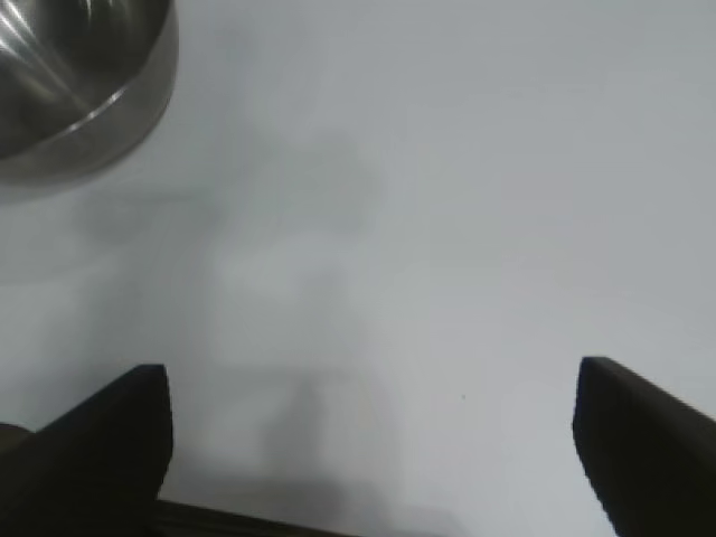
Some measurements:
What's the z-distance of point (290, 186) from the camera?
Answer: About 379 millimetres from the camera.
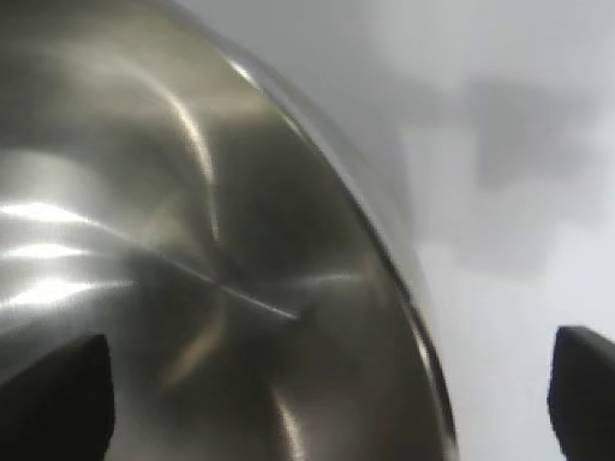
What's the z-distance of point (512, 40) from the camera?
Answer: About 181 millimetres from the camera.
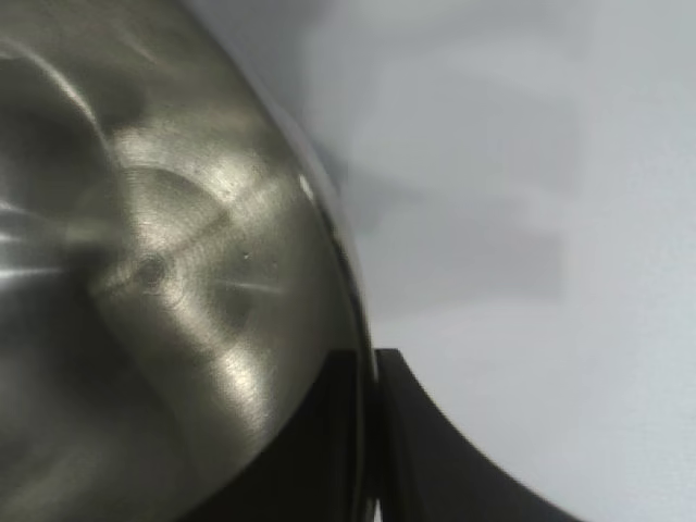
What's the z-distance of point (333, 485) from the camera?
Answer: About 71 millimetres from the camera.
